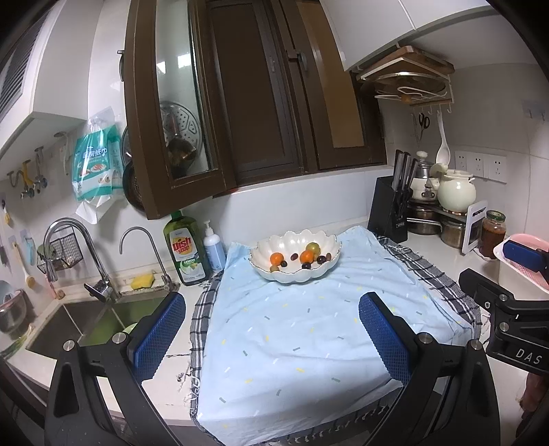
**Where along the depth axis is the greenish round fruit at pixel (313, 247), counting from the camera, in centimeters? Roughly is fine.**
about 67 cm

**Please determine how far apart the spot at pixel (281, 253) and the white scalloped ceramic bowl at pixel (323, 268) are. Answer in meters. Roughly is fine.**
about 0.23 m

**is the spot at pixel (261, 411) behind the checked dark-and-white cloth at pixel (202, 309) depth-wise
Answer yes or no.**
no

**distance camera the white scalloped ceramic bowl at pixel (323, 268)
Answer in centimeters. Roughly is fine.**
about 53 cm

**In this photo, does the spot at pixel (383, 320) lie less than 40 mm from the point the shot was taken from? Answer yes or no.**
no

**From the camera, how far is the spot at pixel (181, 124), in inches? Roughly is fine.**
about 23 in

